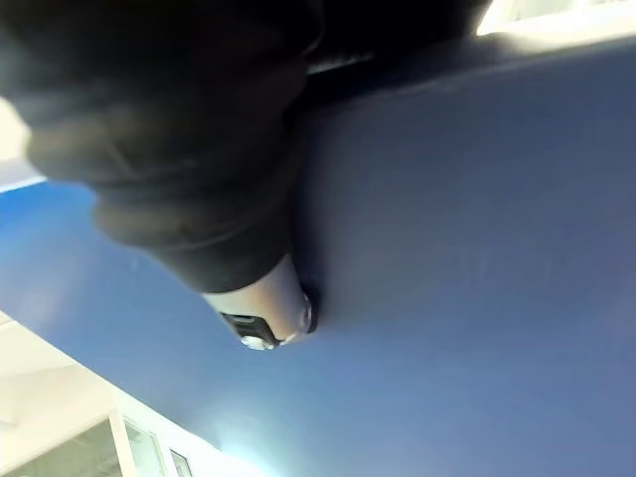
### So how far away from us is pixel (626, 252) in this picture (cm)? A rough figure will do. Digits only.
7

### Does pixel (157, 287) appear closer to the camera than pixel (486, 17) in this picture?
Nope

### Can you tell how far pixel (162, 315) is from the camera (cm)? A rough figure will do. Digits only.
12

